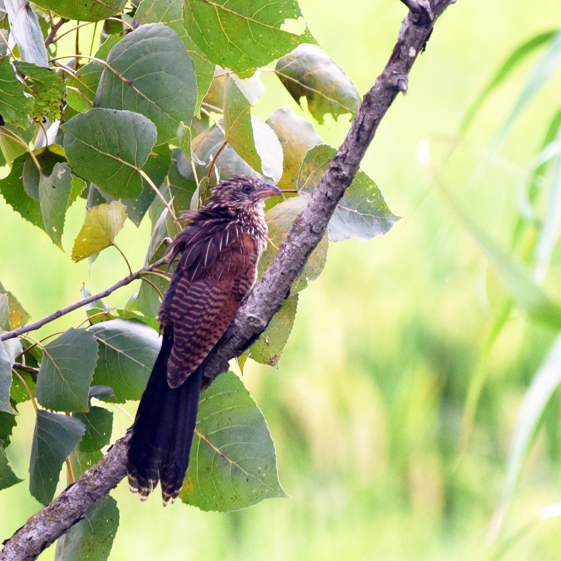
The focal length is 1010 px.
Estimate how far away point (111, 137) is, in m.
0.791
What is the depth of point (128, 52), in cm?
79.9
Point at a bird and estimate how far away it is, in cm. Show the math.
Position in the image: (196, 327)
Opposite edges: (140, 499), (243, 175)
Size in pixels = sqrt((243 - 140)**2 + (499 - 175)**2) = 340 px
Actual size ~ 33.5 cm
Distance from the camera = focal length * actual size / size in pixels = 1010 * 33.5 / 340 = 99.5 cm
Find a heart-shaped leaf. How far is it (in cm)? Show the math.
Position in the image: (230, 451)
Opposite edges: (229, 372), (230, 509)
Size in pixels = sqrt((230 - 229)**2 + (509 - 372)**2) = 137 px
Actual size ~ 11.4 cm
Distance from the camera = focal length * actual size / size in pixels = 1010 * 11.4 / 137 = 84.0 cm
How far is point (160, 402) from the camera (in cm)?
90.8
